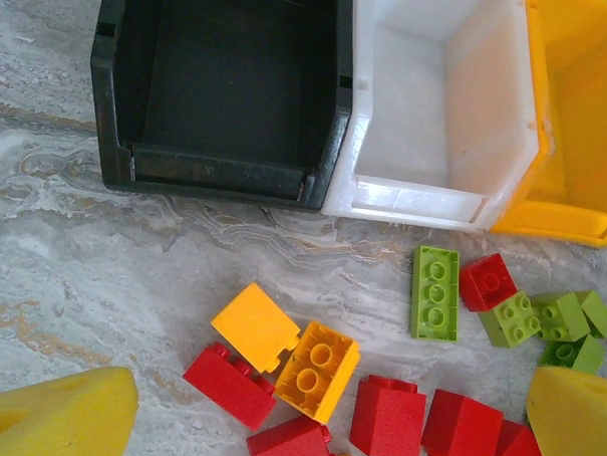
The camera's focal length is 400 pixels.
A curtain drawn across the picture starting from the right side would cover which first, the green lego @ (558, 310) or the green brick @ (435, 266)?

the green lego

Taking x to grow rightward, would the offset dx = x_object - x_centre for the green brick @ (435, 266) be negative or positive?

positive

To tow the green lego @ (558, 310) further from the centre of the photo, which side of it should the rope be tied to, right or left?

right

